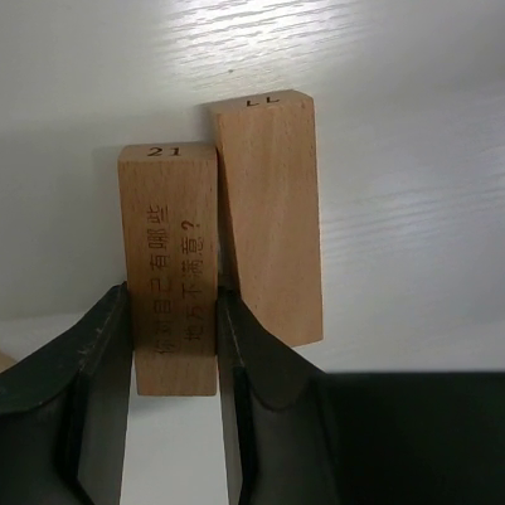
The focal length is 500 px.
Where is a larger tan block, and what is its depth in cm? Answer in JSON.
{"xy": [266, 130], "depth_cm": 12.1}
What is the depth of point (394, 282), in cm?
16.3
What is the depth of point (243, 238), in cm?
13.1
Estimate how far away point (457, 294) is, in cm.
16.9
